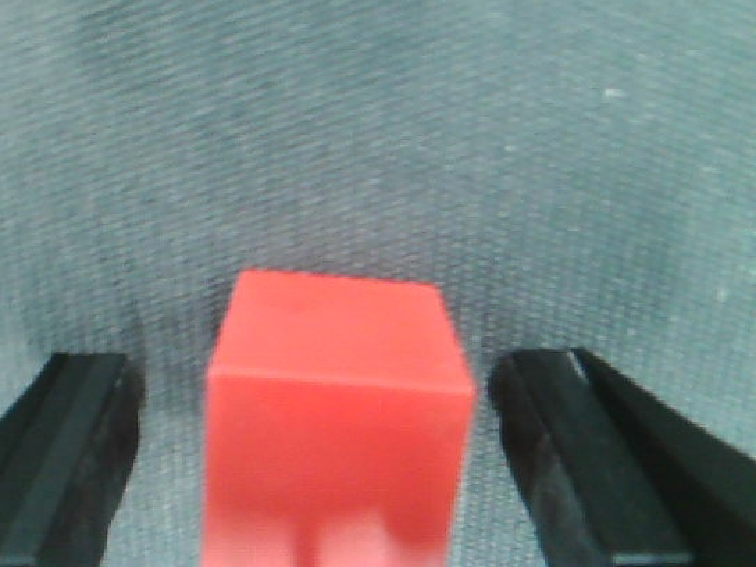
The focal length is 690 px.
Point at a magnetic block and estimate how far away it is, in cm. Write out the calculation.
Pixel: (341, 387)
Edge pixels: (206, 417), (468, 425)
Apparent size = √((468 - 206)² + (425 - 417)²) = 262 px
Real size ≈ 3.6 cm
Depth = focal length × real size / apparent size = 690 × 3.6 / 262 = 9.5 cm
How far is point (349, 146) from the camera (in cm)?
11.5
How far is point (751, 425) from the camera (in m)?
0.129
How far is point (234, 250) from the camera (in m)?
0.122
